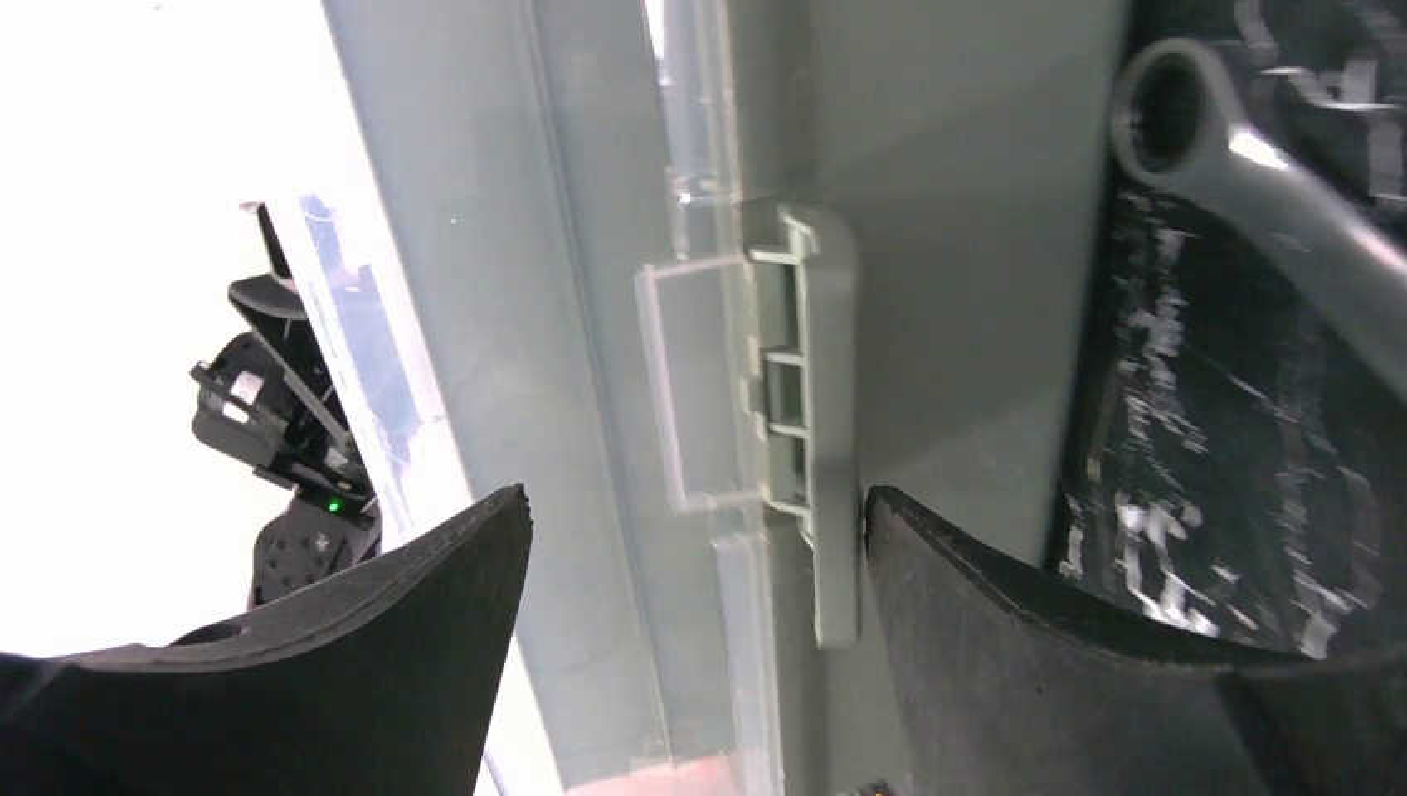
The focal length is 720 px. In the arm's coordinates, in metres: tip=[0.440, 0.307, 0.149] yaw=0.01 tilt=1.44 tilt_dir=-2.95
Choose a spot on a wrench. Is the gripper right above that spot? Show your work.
Wrench: pixel (1193, 125)
Going straight down, the gripper lands at: (1269, 418)
Offset right in the picture ≈ -0.058 m
Offset up in the picture ≈ 0.034 m
Picture right, in the arm's axes = (cos(yaw), sin(yaw)) = (cos(0.01), sin(0.01)) = (1.000, 0.010)
Picture up, in the arm's axes = (-sin(yaw), cos(yaw)) = (-0.010, 1.000)
Move = offset right × picture right + offset up × picture up = -0.058 × (1.000, 0.010) + 0.034 × (-0.010, 1.000) = (-0.058, 0.033) m
Goal = tip + move = (0.440, 0.307) + (-0.058, 0.033) = (0.382, 0.340) m
Length of the move = √((-0.058)² + 0.033²) = 0.067 m
Lined up (within 0.02 m)? 0.067 ≥ 0.02, so no
